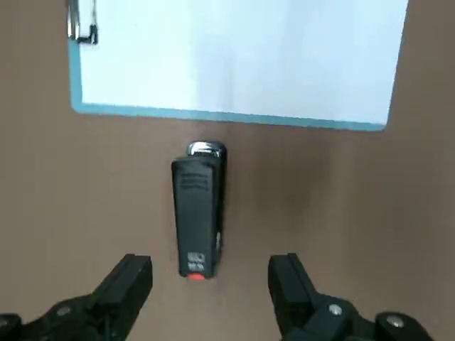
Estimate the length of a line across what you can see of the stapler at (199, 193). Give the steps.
Physical size: about 12.9 cm
Edge pixels: (199, 141), (199, 278)
Size in the image = 278 - 141 = 137 px
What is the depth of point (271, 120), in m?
0.27
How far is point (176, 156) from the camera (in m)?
0.28
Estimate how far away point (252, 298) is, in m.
0.31
